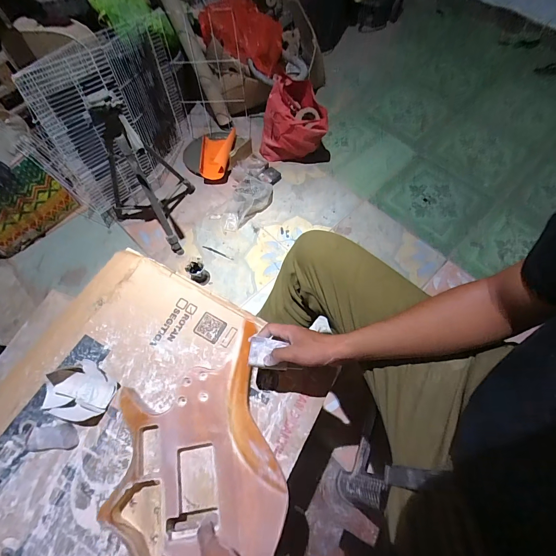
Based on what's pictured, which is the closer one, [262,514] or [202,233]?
[262,514]

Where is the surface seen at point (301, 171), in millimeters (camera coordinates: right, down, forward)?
(100, -460, 1371)

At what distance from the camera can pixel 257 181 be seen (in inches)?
50.94

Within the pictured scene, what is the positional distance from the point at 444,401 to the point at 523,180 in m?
1.35

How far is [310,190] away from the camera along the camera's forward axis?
1322 millimetres

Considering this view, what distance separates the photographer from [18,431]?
0.55m

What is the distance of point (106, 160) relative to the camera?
1068mm

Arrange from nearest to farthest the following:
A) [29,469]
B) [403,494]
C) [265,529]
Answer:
1. [403,494]
2. [265,529]
3. [29,469]

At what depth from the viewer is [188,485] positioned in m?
0.51

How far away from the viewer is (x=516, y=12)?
1.75 m

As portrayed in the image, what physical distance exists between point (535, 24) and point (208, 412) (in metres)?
2.51

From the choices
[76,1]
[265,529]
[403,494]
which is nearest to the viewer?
[403,494]

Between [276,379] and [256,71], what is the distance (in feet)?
4.16

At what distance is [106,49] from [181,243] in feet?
2.19

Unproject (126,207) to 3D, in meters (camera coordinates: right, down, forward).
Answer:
(-0.588, -0.272, 1.234)

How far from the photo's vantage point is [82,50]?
3.234ft

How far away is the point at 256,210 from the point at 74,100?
26.29 inches

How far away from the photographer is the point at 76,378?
0.57 metres

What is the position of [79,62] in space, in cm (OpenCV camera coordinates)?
(-59.7, -64.7, 95.7)

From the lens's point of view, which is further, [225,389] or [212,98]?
[212,98]

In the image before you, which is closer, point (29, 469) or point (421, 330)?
point (421, 330)

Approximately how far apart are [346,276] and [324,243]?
8.0 centimetres

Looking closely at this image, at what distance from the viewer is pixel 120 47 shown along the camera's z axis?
1078 millimetres
